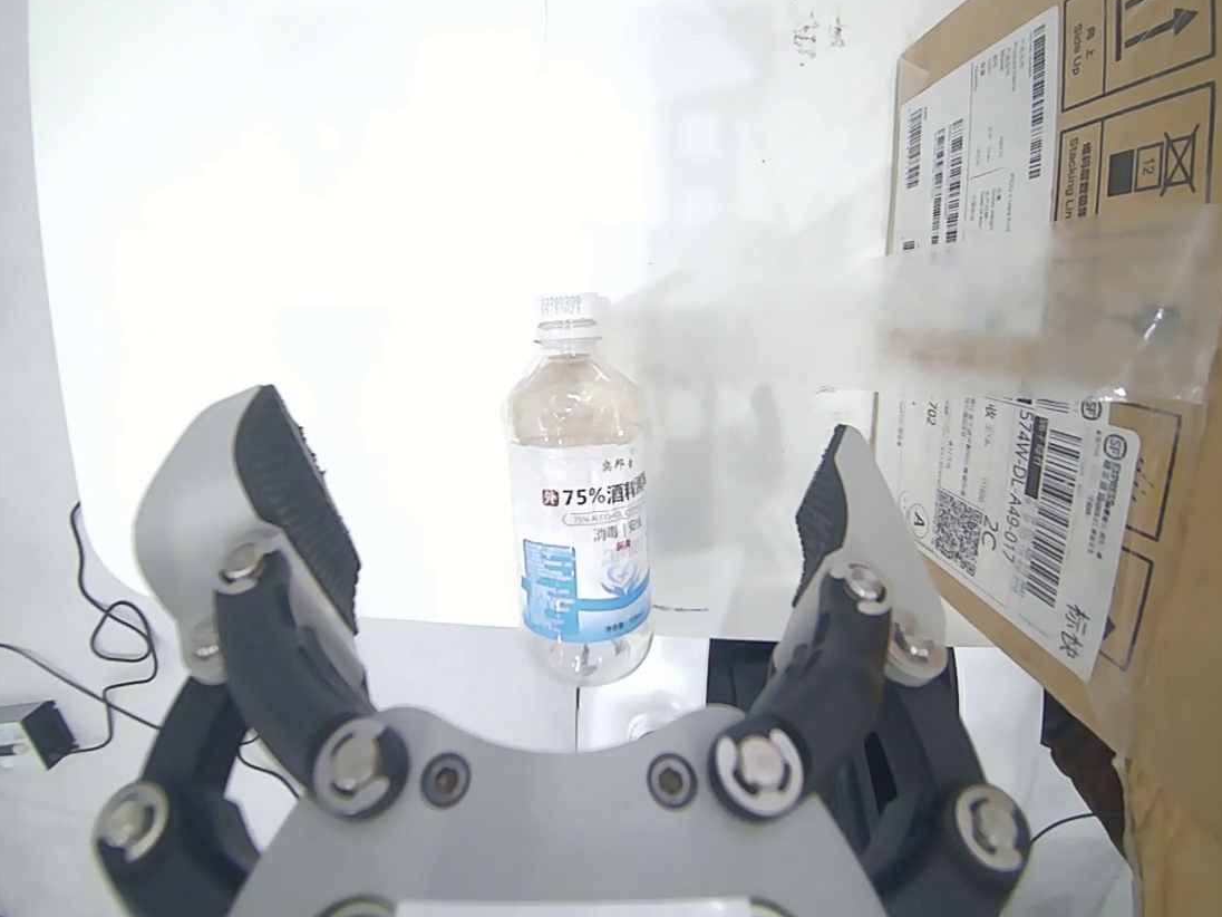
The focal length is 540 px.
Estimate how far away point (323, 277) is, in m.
0.276
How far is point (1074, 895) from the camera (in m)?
1.063
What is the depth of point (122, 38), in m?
0.252
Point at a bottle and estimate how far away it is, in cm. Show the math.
Pixel: (576, 417)
Endpoints: (512, 494), (644, 486)
Span in the image = √((644 − 512)² + (494 − 486)²) = 132 px
Actual span ≈ 5.6 cm
Depth = focal length × actual span ÷ span in the image = 540 × 5.6 ÷ 132 = 22.9 cm
